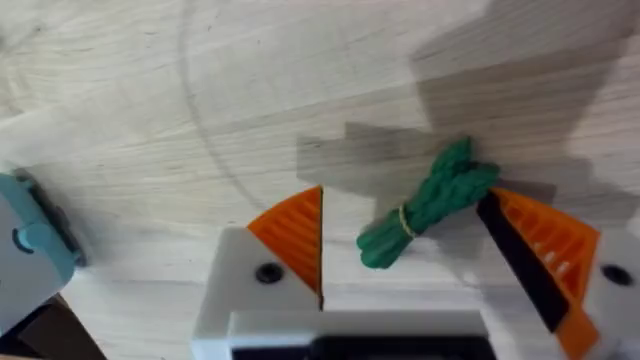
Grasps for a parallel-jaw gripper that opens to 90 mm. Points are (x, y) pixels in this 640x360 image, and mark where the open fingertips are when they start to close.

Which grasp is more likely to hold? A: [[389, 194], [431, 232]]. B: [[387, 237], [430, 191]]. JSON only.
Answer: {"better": "A", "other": "too_narrow"}

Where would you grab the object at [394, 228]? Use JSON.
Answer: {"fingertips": [[393, 184], [448, 225]]}

